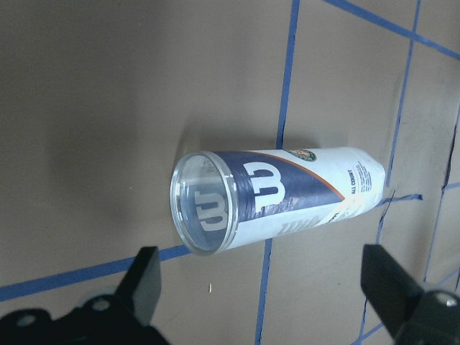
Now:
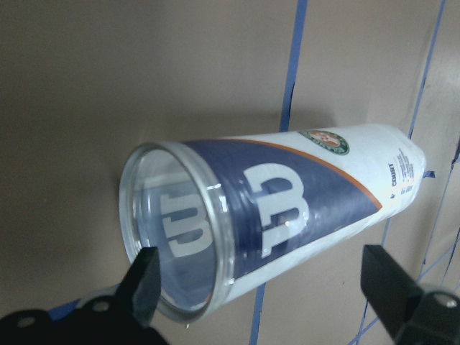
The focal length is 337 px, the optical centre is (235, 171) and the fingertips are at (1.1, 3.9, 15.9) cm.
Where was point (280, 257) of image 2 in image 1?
[268, 216]
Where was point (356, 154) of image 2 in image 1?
[322, 161]
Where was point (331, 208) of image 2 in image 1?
[300, 190]
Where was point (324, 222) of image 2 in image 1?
[297, 200]
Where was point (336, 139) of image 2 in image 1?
[307, 153]
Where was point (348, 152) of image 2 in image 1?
[315, 160]
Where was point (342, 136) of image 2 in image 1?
[312, 152]
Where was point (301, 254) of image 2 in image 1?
[283, 219]
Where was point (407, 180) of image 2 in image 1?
[365, 183]
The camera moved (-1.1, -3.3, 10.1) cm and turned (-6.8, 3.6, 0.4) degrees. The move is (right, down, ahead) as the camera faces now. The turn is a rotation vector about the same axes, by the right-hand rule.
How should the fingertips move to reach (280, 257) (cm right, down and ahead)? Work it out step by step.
In image 1: (268, 216)
Lens distortion: small
With the camera's turn undone = (268, 216) rotated by (6.8, -3.6, -0.4) degrees = (247, 175)
Parallax in y = 175 - 257 = -82 px
Pixels from centre = 175 - 171 = 4 px
Depth = (focal length × move down - pixels from centre × move ahead) / parallax = (337 × (-3.3) - 4 × 10.1) / (-82) = (-1112.1 - 40.4) / (-82) = -1152.5 / (-82) = 14.1 cm
Right of the camera = (x - centre x) × depth / focal length = (280 - 235) × 14.1 / 337 = 1.9 cm
Down from the camera = (y - centre y) × depth / focal length = (257 - 171) × 14.1 / 337 = 3.6 cm
From the fingertips = (right, down, depth) - fingertips = (1.9, 3.6, 14.1) - (1.1, 3.9, 15.9) = (0.8, -0.3, -1.8) cm
Between the fingers? yes
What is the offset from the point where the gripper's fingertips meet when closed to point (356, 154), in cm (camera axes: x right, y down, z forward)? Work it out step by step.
In image 1: (322, 161)
Lens distortion: small
With the camera's turn undone = (322, 161) rotated by (6.8, -3.6, -0.4) degrees = (300, 121)
Parallax in x = 300 - 356 = -56 px
Pixels from centre = 300 - 235 = 65 px
Depth = (focal length × move right - pixels from centre × move ahead) / parallax = (337 × (-1.1) - 65 × 10.1) / (-56) = (-370.7 - 656.5) / (-56) = -1027.2 / (-56) = 18.3 cm
Right of the camera = (x - centre x) × depth / focal length = (356 - 235) × 18.3 / 337 = 6.6 cm
Down from the camera = (y - centre y) × depth / focal length = (154 - 171) × 18.3 / 337 = -0.9 cm
From the fingertips = (right, down, depth) - fingertips = (6.6, -0.9, 18.3) - (1.1, 3.9, 15.9) = (5.5, -4.8, 2.4) cm
Between the fingers? no
